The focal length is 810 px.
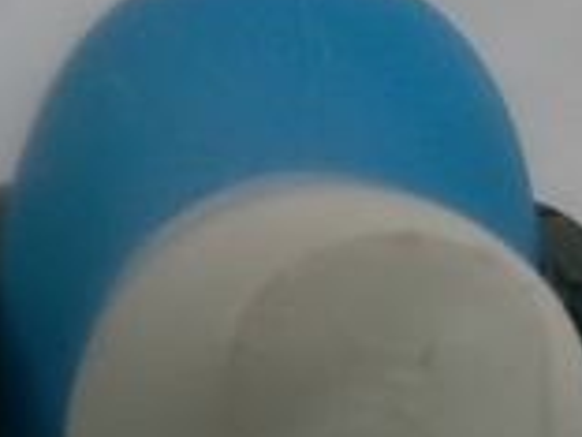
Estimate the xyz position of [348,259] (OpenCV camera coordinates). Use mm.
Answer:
(4, 3, 63)

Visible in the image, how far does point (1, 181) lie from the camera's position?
0.345 m

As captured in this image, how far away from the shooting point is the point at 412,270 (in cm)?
6.3

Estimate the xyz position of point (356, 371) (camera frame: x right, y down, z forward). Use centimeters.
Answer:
(0.5, 1.1, 6.2)

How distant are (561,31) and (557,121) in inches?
1.52

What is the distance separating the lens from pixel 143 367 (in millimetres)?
62

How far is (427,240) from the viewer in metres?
0.064

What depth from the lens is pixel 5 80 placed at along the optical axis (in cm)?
33.9

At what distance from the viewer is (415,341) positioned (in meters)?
0.063

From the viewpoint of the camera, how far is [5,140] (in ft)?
1.125

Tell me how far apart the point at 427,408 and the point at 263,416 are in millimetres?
12

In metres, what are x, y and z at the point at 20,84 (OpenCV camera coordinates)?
(-0.118, -0.059, 0.340)

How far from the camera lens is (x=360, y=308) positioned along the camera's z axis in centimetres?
6.2

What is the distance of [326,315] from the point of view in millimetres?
62
